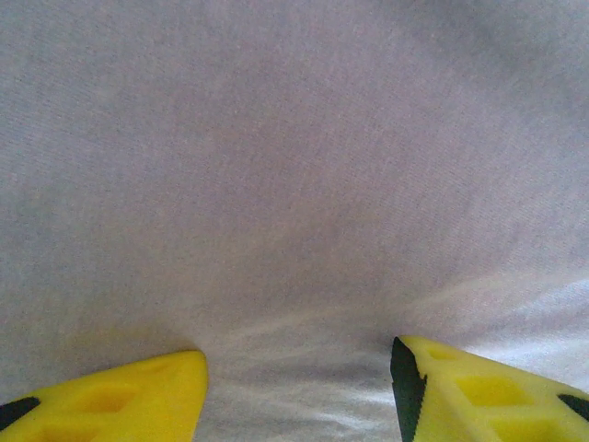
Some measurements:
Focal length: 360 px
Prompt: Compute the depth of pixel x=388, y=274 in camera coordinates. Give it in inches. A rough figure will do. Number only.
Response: 4

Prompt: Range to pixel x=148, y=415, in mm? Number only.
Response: 63

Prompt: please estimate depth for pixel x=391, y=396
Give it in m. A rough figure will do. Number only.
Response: 0.11

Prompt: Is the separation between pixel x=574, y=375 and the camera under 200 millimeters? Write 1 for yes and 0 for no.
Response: 1

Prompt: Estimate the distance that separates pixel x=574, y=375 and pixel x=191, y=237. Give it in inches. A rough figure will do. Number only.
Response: 5

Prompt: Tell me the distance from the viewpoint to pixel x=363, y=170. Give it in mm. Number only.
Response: 78

